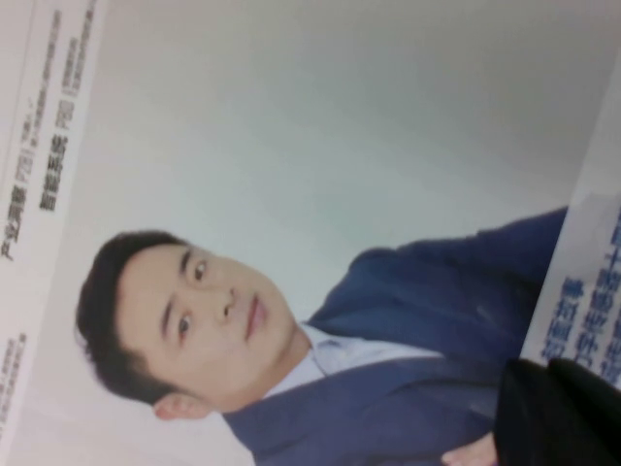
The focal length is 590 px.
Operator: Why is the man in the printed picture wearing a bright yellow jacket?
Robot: His jacket is dark blue, not yellow
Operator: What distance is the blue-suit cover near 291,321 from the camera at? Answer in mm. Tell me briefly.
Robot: Roughly 152 millimeters.
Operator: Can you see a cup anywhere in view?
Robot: No
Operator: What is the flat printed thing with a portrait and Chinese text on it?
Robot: A magazine cover
